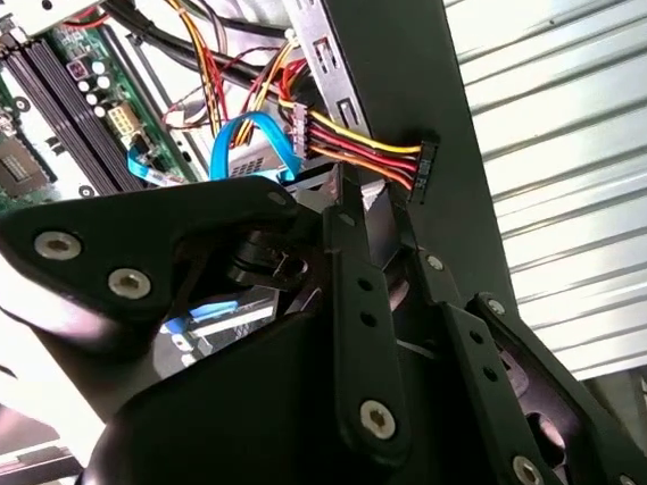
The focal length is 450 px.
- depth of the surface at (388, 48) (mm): 148
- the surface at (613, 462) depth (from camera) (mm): 84
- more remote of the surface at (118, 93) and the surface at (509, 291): surface at (118, 93)
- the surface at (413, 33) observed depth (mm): 145
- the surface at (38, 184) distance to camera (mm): 349
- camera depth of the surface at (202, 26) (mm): 295
